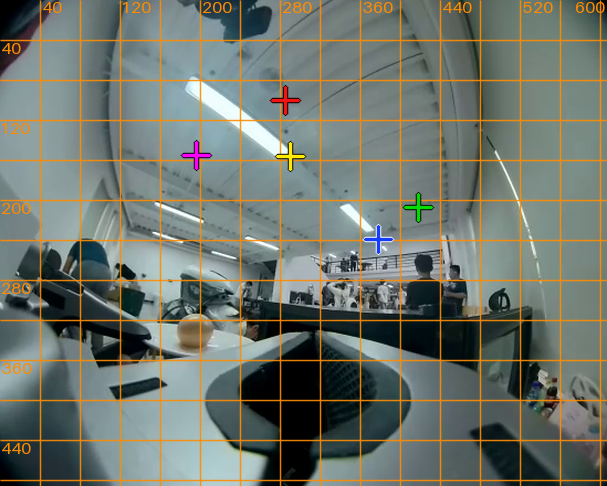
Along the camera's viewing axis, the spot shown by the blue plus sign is 4.20 metres out.
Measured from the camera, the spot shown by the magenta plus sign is 2.27 metres away.
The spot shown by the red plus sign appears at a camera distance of 1.48 metres.
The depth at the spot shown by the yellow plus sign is 2.27 metres.
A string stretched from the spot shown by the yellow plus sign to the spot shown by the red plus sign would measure 0.84 metres.
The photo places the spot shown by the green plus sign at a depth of 3.05 metres.
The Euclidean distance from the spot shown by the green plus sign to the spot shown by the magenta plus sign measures 4.33 metres.
